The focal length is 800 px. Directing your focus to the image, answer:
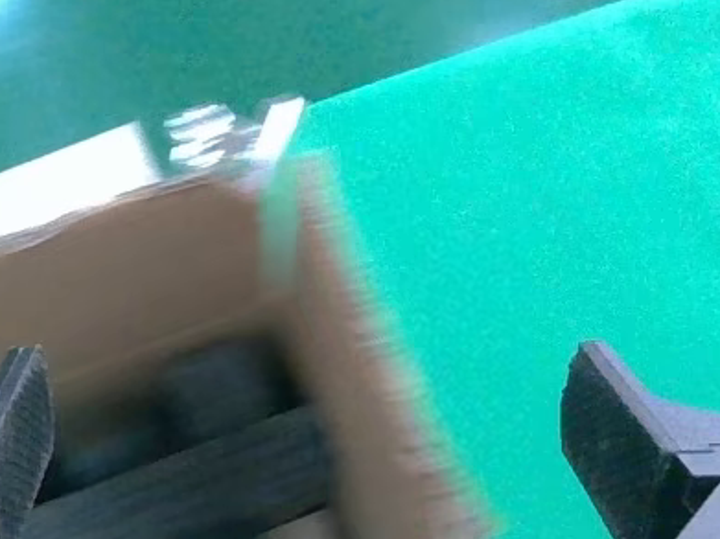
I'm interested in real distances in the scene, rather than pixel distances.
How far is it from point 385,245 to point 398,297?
0.031 metres

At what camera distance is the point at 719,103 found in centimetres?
52.0

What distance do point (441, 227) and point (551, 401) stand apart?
0.115 m

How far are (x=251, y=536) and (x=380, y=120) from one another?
9.81 inches

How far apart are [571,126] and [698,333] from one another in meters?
0.140

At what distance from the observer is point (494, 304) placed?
1.517 feet

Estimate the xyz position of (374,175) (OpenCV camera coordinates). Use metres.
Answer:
(0.007, -0.054, 0.475)

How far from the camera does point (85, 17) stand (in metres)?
0.537

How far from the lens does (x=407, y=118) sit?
488 mm

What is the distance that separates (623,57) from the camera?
20.45 inches

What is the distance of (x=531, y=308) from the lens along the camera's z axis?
46.4cm

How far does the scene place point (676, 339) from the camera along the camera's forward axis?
18.60 inches

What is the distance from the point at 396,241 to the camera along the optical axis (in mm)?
465

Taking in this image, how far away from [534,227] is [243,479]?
0.721ft

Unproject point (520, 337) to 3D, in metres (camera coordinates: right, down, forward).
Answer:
(0.087, 0.039, 0.459)

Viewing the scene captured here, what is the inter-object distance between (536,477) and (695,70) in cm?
26.9

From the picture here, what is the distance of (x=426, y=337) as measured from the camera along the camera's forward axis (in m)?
0.451

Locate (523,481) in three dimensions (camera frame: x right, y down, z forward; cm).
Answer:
(8.6, 11.4, 43.6)
